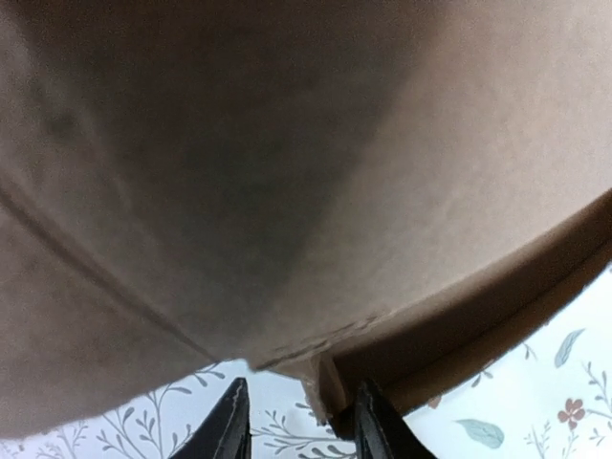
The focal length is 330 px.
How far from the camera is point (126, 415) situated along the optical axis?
0.15m

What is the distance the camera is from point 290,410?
0.470 ft

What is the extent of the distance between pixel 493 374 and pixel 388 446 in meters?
0.11

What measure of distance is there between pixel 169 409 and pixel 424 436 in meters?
0.13

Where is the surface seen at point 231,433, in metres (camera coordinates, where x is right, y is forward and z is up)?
(-0.017, 0.067, -0.051)

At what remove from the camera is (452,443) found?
0.404 feet

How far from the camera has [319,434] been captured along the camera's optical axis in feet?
0.45

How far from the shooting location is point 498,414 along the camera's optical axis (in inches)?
4.91

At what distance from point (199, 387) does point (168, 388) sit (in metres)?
0.02

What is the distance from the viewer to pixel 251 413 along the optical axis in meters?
0.14

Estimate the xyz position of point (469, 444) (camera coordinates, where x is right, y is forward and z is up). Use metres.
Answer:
(0.082, 0.121, -0.108)

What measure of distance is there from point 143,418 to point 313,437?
9.6cm

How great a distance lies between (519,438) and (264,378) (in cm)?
13.9

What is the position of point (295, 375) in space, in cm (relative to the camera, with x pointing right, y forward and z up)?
(-0.4, 15.0, -7.4)

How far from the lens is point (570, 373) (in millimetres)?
125

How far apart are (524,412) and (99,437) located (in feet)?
0.79

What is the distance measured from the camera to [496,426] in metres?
0.12

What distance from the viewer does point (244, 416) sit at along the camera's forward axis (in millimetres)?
81
